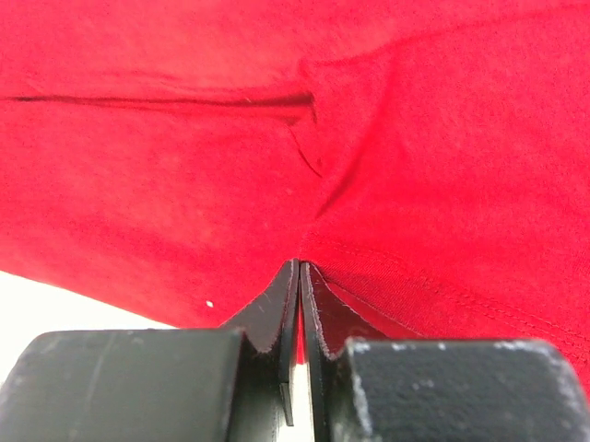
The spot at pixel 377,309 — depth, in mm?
162 millimetres
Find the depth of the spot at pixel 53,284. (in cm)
24 centimetres
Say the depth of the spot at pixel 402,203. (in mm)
155 millimetres
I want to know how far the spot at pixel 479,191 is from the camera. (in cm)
15 centimetres
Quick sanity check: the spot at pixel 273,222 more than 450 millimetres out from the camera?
no
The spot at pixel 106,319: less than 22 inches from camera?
yes
